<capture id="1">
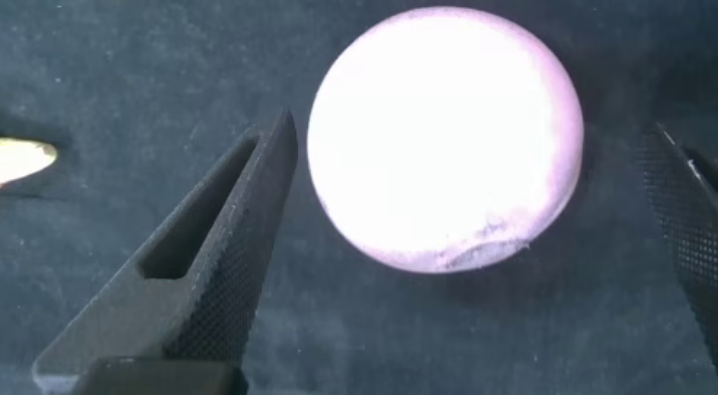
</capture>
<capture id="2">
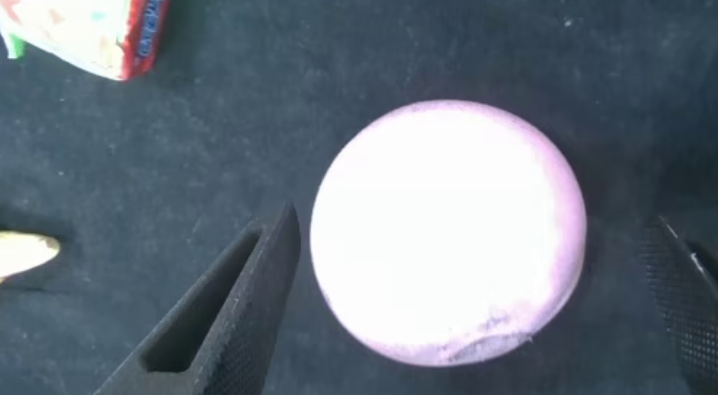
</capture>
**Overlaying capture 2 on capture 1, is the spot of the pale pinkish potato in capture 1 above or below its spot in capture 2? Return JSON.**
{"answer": "above"}

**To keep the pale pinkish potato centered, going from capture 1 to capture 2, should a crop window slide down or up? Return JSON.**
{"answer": "down"}

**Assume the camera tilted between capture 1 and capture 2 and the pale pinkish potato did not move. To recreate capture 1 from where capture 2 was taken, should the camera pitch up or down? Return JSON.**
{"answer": "down"}

